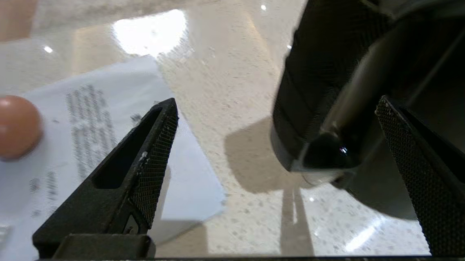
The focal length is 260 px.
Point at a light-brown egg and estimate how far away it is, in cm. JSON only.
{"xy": [17, 121], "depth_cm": 22.7}
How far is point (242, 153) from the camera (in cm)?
24.4
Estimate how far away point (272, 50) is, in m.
0.330
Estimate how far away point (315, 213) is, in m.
0.213
